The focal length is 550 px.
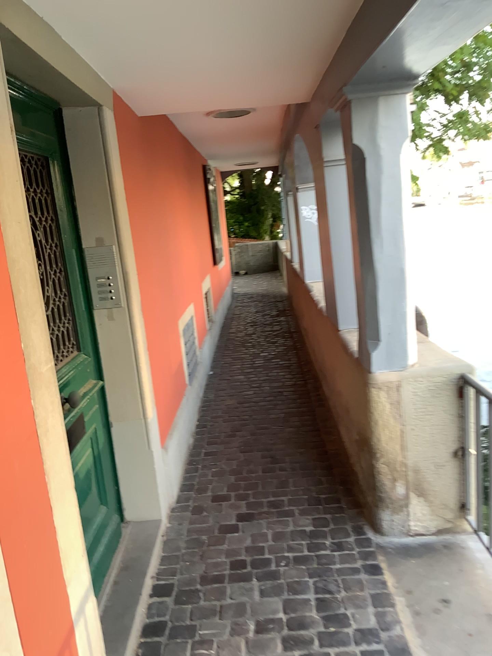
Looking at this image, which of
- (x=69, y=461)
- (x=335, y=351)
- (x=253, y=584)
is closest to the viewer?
(x=69, y=461)

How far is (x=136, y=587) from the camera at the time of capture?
219 cm

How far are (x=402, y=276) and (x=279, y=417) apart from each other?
191cm

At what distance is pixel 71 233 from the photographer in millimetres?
2299

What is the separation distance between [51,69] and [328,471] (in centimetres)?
238

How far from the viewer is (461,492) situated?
2.39 meters

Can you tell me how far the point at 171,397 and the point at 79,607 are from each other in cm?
199

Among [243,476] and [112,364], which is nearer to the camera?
[112,364]

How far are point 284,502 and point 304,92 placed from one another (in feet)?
6.65

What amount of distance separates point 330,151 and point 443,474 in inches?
71.0

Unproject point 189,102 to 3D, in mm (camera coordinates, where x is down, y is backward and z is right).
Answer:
(-1167, -2861, -299)

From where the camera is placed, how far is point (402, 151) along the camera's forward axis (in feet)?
7.06

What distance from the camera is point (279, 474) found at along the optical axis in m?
3.07

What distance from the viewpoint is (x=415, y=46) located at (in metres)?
1.61

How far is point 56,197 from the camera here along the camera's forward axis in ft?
7.07

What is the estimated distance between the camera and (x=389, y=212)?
217 centimetres

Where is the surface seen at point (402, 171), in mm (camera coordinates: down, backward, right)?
(-610, -2166, 614)

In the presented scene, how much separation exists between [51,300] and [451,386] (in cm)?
164

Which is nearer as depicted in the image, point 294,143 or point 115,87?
point 115,87

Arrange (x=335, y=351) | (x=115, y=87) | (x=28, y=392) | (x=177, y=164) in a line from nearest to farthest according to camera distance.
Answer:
1. (x=28, y=392)
2. (x=115, y=87)
3. (x=335, y=351)
4. (x=177, y=164)

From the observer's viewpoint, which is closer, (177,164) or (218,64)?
(218,64)

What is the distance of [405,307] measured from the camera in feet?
7.41

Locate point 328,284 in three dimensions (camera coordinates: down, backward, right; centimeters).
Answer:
(-25, -326, 48)
